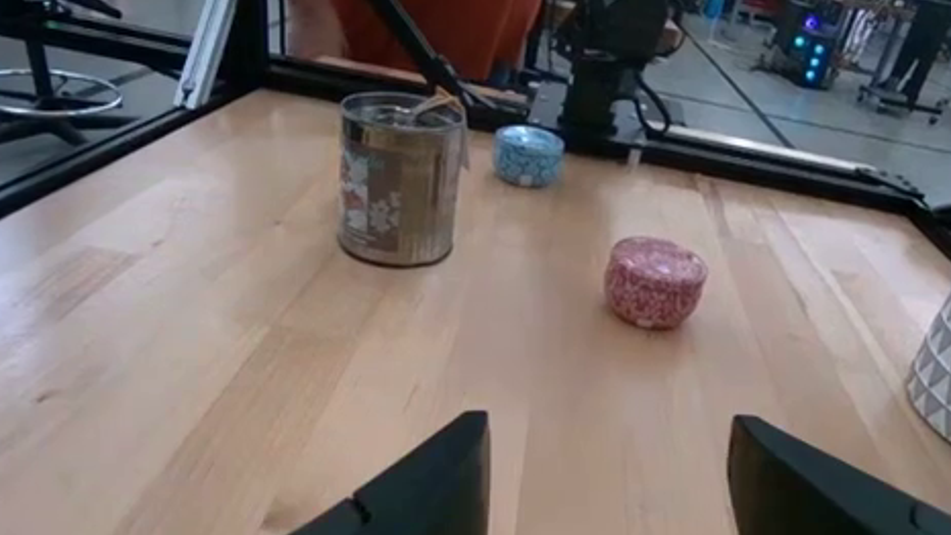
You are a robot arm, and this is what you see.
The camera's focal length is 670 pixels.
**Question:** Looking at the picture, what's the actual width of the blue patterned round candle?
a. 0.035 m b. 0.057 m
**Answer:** b

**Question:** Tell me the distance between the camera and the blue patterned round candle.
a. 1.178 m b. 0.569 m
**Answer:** b

